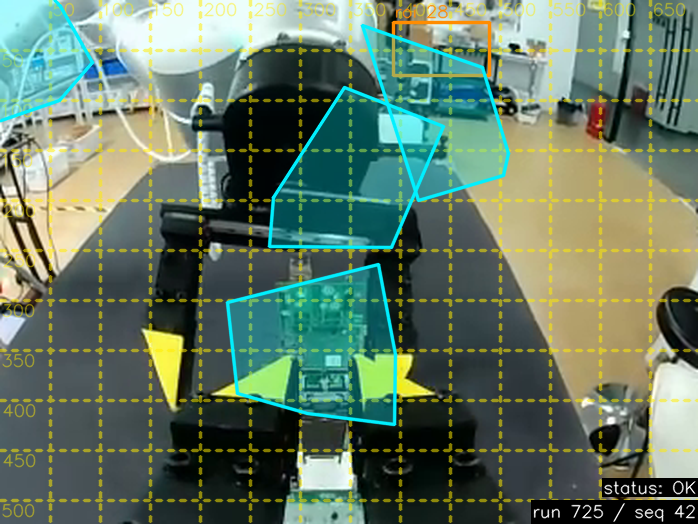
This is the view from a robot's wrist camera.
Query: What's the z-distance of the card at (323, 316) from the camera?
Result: 288mm
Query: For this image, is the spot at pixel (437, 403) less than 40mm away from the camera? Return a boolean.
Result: False
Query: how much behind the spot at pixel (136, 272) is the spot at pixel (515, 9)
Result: 2920mm
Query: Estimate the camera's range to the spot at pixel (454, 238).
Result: 583mm
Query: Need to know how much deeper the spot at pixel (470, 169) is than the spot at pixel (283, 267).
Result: 2120mm
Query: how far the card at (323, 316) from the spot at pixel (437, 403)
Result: 199mm
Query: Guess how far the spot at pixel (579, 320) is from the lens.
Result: 1456mm
